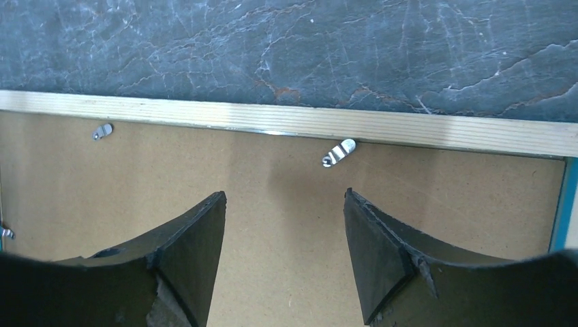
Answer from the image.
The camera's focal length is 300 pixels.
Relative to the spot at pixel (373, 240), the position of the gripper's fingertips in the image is higher.
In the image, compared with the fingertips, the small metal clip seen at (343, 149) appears higher.
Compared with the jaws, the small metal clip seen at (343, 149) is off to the right.
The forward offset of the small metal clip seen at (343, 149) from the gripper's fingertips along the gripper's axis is 32 millimeters.
